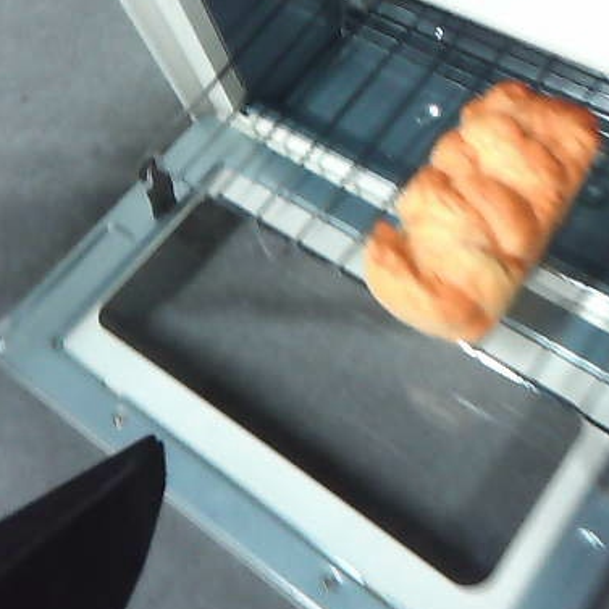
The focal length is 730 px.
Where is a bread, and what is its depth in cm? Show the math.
Position in the image: (480, 210)
Edges: (406, 322), (550, 97)
Apparent size = √((550 - 406)² + (322 - 97)²) = 267 px
Actual size ≈ 10.4 cm
Depth = focal length · actual size / apparent size = 730 · 10.4 / 267 = 28.4 cm
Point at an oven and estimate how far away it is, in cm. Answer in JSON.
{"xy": [422, 487], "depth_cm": 34.0}
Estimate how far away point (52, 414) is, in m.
0.38
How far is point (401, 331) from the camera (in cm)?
37.4
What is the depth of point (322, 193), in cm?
38.1
